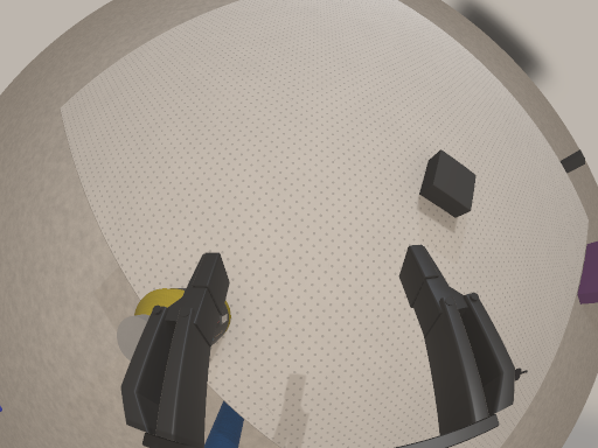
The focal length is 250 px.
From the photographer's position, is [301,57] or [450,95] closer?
[301,57]

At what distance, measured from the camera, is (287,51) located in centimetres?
38.0

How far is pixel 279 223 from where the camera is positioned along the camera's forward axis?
29.9cm

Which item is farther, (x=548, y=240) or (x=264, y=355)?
(x=548, y=240)

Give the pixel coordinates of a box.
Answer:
(449,184)

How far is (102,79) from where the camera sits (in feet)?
1.094

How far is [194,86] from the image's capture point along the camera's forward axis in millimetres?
340

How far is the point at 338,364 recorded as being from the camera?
263 mm

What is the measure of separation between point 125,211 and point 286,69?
340mm

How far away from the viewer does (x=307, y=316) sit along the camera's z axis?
0.902ft

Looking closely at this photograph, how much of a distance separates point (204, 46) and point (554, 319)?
3.079ft

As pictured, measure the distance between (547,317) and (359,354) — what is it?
1.502 feet

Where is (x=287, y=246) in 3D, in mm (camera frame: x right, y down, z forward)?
(-13, 27, 293)

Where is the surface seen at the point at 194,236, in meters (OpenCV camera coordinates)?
(-0.128, 0.015, 0.284)

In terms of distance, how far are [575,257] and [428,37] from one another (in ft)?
2.354

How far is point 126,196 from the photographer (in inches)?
11.24

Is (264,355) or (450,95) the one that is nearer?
(264,355)

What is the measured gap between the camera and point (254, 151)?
0.320 m
